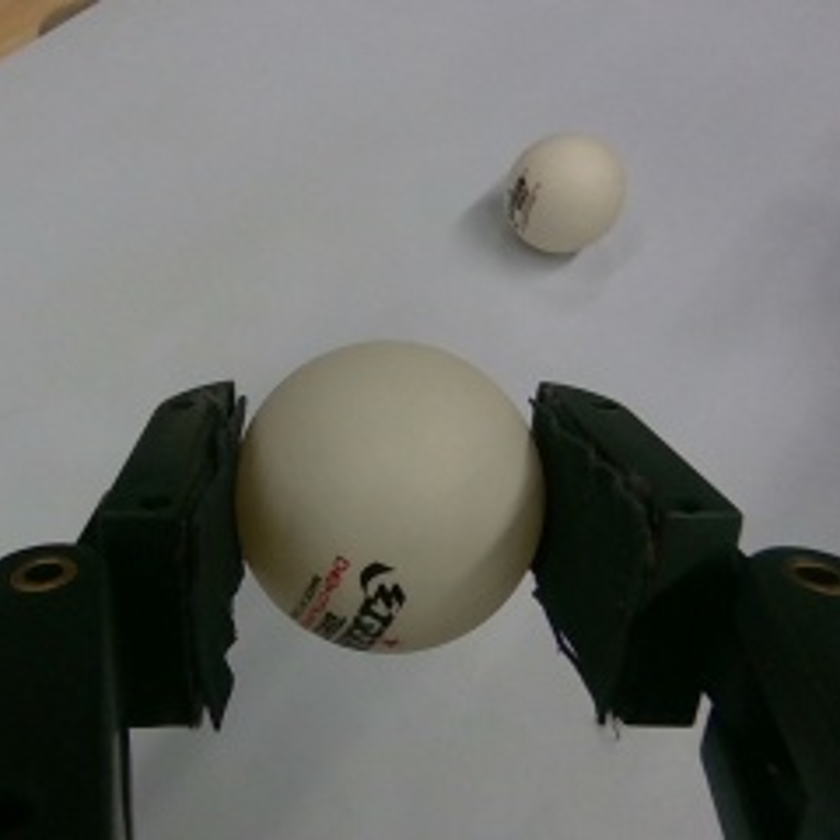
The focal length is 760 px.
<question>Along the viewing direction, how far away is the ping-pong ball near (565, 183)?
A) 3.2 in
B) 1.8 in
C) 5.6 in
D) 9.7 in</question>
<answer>D) 9.7 in</answer>
